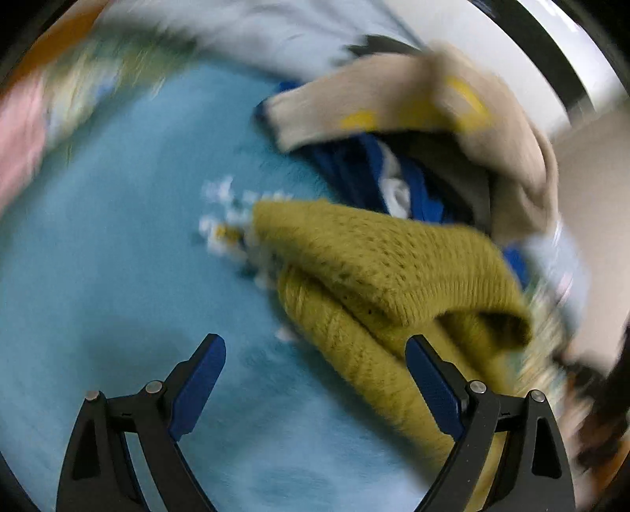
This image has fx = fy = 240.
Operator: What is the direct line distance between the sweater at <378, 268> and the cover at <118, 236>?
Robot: 21.2 centimetres
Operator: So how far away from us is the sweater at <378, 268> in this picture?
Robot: 15.4 centimetres
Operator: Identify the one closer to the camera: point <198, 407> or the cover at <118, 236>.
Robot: point <198, 407>
